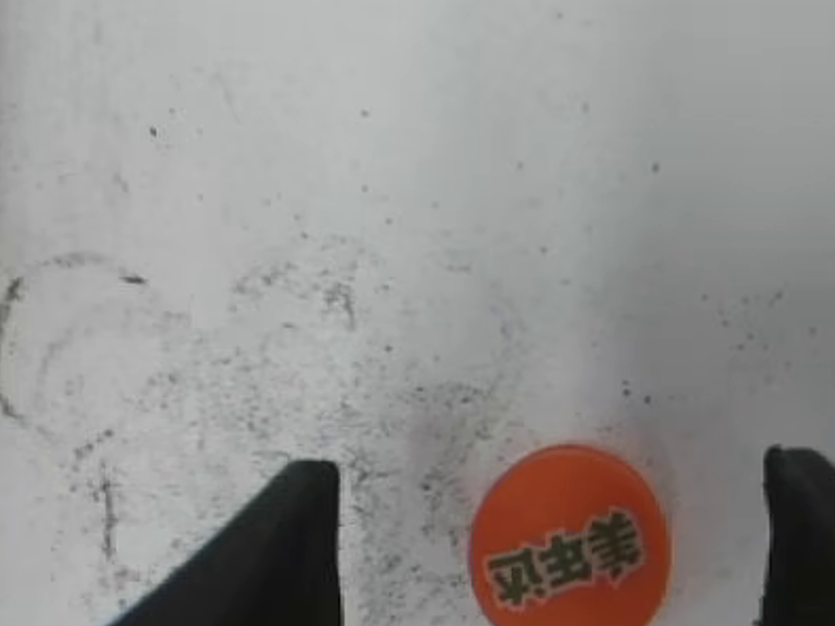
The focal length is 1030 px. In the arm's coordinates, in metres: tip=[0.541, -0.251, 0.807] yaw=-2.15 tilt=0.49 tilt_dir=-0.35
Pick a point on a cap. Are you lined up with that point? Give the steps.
Cap: at (571, 553)
Going straight down, the gripper lands at: (569, 514)
Error right in the image ≈ 0.001 m
Error up in the image ≈ -0.004 m
Image right, in the arm's axes = (cos(yaw), sin(yaw)) = (cos(-2.15), sin(-2.15)) = (-0.547, -0.837)
Image up, in the arm's axes = (-sin(yaw), cos(yaw)) = (0.837, -0.547)
Move = error right × image right + error up × image up = 0.001 × (-0.547, -0.837) + (-0.004) × (0.837, -0.547) = (-0.004, 0.001) m
New position = tip + move = (0.541, -0.251) + (-0.004, 0.001) = (0.537, -0.250) m
Length of the move = √((-0.004)² + 0.001²) = 0.004 m
Lined up (within 0.02 m)? 0.004 < 0.02, so yes
